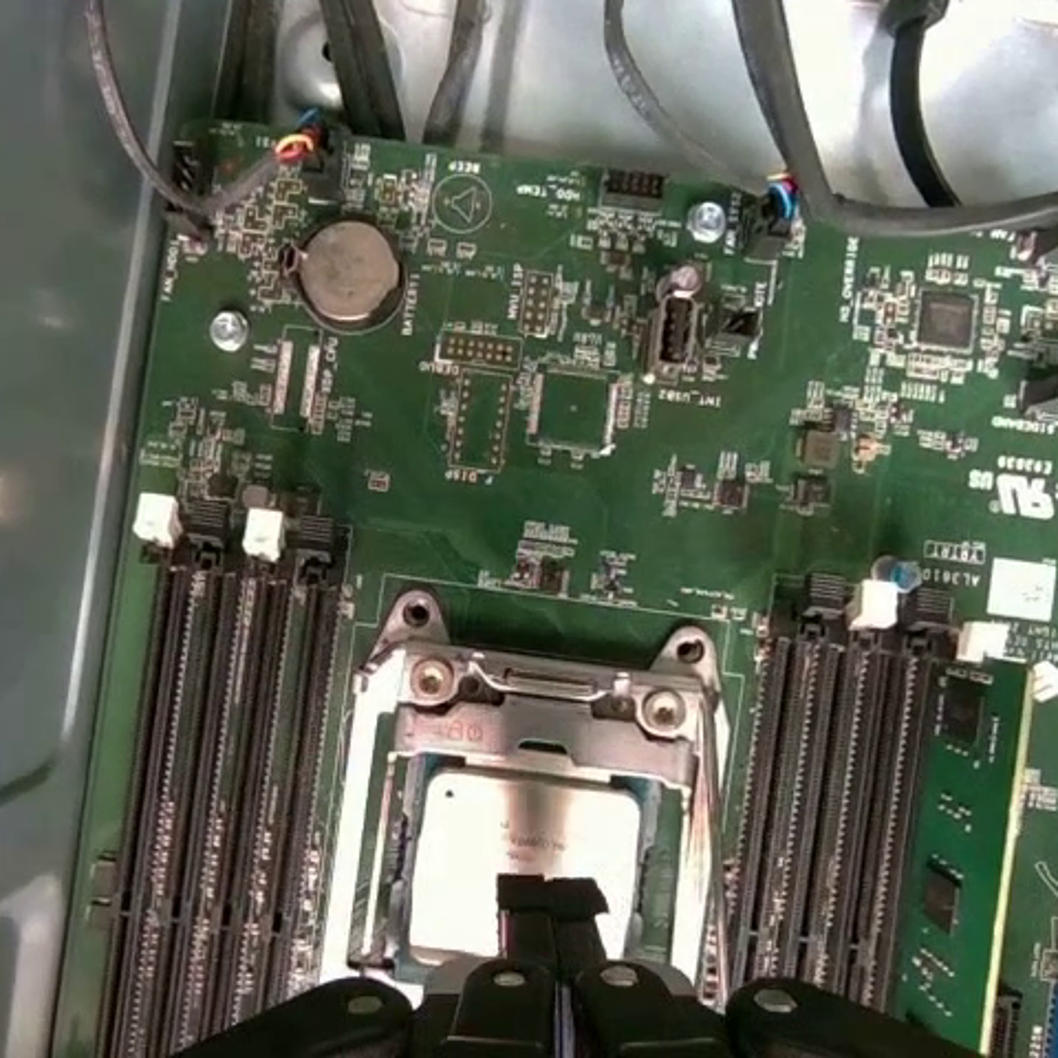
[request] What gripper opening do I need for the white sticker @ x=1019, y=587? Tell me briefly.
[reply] roughly 1.3cm
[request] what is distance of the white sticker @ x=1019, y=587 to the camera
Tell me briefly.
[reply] 17.7cm, roughly.
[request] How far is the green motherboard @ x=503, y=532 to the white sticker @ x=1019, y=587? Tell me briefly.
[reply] That's roughly 10.7cm.
